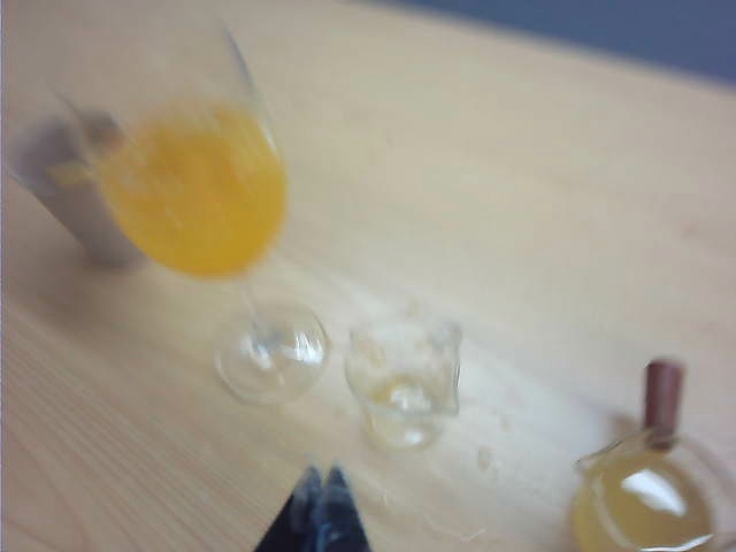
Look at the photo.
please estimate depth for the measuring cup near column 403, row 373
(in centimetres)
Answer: 33.8 centimetres
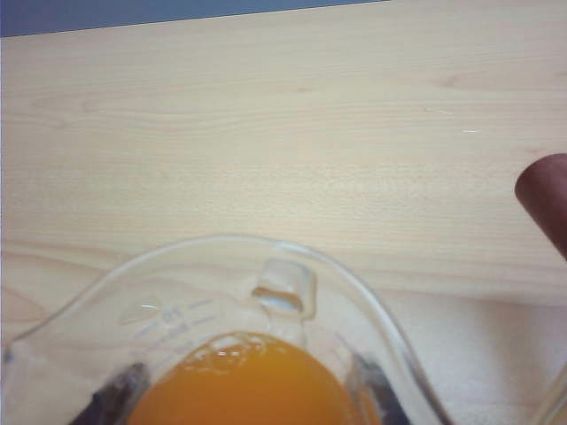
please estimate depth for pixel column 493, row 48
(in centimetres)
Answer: 28.2 centimetres
